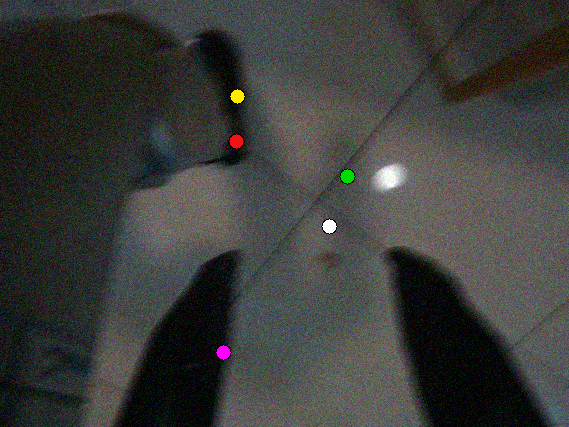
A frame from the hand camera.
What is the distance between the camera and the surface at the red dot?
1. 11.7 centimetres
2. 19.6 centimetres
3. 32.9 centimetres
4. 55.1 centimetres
4.
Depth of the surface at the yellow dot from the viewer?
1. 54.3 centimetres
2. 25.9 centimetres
1.
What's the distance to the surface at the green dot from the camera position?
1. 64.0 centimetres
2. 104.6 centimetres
1.
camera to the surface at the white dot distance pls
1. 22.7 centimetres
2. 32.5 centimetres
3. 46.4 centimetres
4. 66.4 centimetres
4.
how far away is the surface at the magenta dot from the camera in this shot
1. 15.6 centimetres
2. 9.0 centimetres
2.
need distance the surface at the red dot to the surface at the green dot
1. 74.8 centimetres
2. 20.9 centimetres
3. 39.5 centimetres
2.
